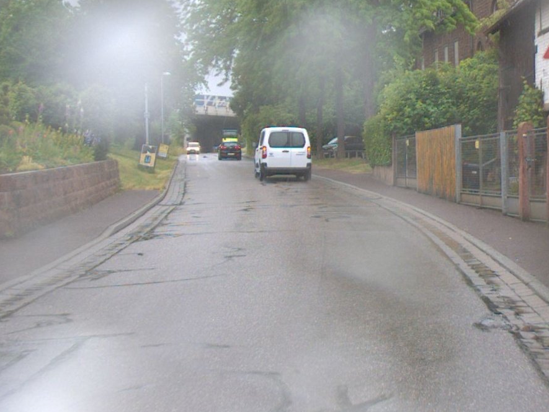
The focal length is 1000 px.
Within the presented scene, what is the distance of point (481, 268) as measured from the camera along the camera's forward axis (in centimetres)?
1117

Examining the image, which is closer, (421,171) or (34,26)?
(421,171)

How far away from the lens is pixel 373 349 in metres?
7.11

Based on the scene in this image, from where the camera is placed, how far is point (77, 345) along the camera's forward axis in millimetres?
7916

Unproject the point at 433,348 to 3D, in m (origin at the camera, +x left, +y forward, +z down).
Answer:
(-1.13, 7.11, 0.97)

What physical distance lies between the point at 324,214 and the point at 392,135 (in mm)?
11509

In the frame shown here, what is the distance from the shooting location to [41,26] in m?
35.3

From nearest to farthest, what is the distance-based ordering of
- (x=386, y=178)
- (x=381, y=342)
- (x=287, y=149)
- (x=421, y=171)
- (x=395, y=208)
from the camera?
(x=381, y=342), (x=395, y=208), (x=421, y=171), (x=386, y=178), (x=287, y=149)

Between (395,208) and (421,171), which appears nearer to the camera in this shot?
(395,208)

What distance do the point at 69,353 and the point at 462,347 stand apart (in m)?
2.77

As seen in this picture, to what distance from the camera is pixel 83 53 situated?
35.5 m

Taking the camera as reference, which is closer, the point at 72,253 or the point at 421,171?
the point at 72,253

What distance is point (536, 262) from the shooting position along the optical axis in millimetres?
11306

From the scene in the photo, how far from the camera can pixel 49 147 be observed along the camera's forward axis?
22.8m

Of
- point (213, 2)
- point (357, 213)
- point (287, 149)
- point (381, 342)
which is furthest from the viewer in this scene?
point (213, 2)

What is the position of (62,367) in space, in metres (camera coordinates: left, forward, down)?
(1.42, 7.14, 1.03)

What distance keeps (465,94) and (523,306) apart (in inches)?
860

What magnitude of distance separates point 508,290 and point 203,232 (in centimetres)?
740

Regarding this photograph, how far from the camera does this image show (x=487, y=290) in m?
9.72

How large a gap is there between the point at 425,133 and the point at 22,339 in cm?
1831

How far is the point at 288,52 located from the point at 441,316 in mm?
41037

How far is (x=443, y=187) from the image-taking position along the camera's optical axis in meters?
23.5

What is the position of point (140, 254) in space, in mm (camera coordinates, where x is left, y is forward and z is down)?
(1760, 13763, 608)
